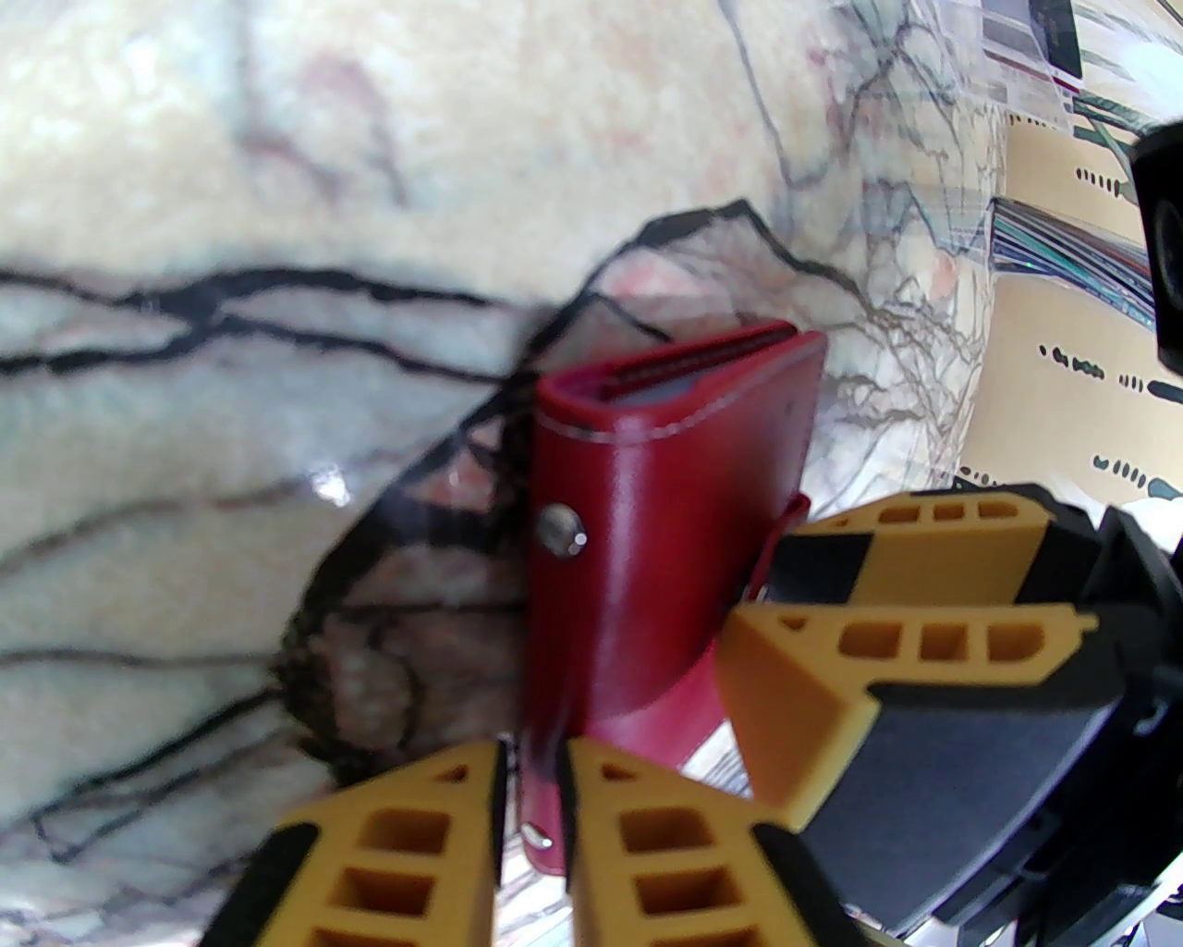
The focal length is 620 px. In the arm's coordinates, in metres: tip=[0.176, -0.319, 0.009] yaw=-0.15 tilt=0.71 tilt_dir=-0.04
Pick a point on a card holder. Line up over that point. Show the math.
Card holder: at (664, 519)
Spot straight below the gripper: (504, 740)
Gap right in the picture ≈ 0.013 m
Gap up in the picture ≈ 0.042 m
Picture right, in the arm's axes = (cos(yaw), sin(yaw)) = (cos(-0.15), sin(-0.15)) = (0.989, -0.149)
Picture up, in the arm's axes = (-sin(yaw), cos(yaw)) = (0.149, 0.989)
Move = gap right × picture right + gap up × picture up = 0.013 × (0.989, -0.149) + 0.042 × (0.149, 0.989) = (0.019, 0.040) m
Target = tip + move = (0.176, -0.319) + (0.019, 0.040) = (0.195, -0.279) m
Length of the move = √(0.019² + 0.040²) = 0.044 m
Lined up to begin with (within 0.02 m)? 0.044 ≥ 0.02, so no
